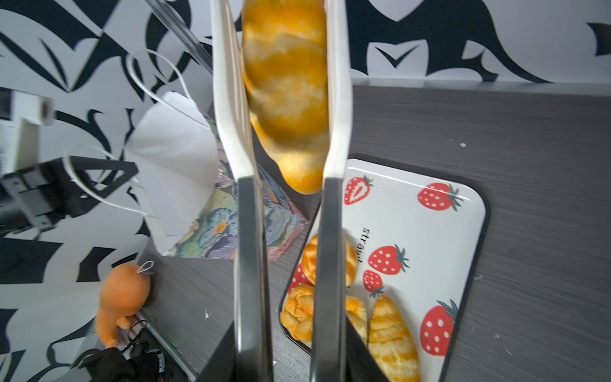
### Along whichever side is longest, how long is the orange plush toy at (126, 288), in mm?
214 millimetres

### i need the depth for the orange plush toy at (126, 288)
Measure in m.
0.532 metres

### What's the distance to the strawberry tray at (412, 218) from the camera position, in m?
0.378 metres

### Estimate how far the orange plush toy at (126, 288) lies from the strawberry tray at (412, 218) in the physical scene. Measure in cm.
66.8 centimetres

